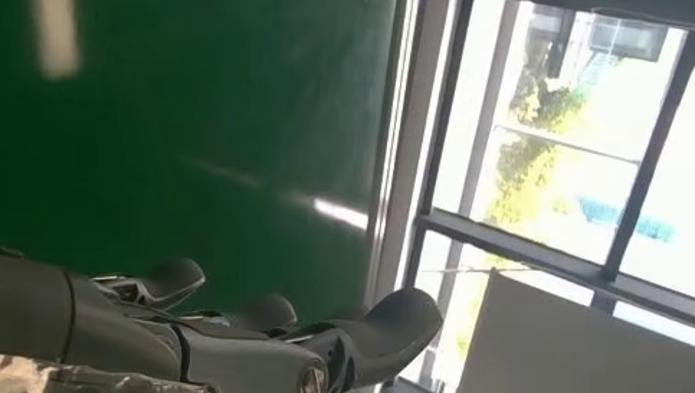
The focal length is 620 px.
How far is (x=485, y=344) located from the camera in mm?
2686

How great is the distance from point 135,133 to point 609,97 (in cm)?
261.1

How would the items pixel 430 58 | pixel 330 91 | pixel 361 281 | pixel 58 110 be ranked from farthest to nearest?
pixel 430 58, pixel 361 281, pixel 330 91, pixel 58 110

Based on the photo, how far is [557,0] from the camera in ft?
8.48

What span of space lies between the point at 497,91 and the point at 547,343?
43.93 inches

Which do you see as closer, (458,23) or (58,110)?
(58,110)

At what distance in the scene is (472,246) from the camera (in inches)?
126.88

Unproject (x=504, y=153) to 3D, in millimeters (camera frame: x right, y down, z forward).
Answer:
(724, -208, 3022)

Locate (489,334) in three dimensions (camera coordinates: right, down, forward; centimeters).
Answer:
(56.7, 55.8, 266.4)

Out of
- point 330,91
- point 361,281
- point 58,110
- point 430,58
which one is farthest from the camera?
point 430,58

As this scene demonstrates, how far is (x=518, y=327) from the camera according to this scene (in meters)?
2.60

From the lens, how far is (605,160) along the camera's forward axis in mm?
2812

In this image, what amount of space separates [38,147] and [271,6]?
0.852 ft

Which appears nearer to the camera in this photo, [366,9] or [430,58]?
[366,9]

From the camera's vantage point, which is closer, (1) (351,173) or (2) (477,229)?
(1) (351,173)

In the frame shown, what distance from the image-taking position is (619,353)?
246.4cm

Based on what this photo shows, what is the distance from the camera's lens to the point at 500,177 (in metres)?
3.08

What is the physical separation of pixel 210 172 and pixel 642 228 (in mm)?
2661

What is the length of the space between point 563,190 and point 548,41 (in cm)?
68.0

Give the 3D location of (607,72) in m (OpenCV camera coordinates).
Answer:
(1.068, -0.519, 2.687)

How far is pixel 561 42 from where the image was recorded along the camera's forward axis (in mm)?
2729

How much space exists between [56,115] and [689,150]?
2741mm

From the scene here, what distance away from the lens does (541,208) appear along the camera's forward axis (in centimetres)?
302.3
